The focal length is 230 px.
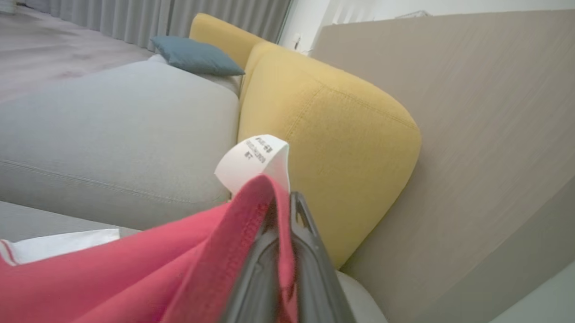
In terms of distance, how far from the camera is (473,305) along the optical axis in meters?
0.37

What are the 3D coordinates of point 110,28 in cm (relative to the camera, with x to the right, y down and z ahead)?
(-222.2, -166.9, 287.5)

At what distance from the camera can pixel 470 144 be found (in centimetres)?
39.8

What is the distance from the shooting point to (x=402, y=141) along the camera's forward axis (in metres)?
0.41

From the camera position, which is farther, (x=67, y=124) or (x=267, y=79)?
(x=267, y=79)

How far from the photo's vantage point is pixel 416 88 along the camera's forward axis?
1.862ft

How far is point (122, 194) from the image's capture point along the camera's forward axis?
429 mm

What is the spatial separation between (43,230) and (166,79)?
891 millimetres

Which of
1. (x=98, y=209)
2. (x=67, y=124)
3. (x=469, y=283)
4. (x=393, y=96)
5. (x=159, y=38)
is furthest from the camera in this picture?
(x=159, y=38)

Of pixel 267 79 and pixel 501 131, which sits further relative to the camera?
pixel 267 79

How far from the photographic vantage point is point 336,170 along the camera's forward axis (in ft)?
1.32

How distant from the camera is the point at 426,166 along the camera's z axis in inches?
18.41

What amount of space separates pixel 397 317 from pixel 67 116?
82.4 centimetres

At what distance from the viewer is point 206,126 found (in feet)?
2.55

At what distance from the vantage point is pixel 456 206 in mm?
385

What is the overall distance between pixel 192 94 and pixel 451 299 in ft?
3.48

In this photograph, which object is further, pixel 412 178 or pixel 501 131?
pixel 412 178

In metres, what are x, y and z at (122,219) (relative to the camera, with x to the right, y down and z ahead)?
(-0.322, 0.113, 0.429)

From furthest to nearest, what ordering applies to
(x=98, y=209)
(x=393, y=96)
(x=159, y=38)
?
(x=159, y=38)
(x=393, y=96)
(x=98, y=209)

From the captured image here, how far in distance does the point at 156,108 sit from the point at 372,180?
2.203 feet

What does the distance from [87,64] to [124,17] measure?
1520 millimetres

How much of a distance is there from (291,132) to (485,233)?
0.34 m

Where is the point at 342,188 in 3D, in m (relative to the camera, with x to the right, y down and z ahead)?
(0.102, 0.051, 0.422)
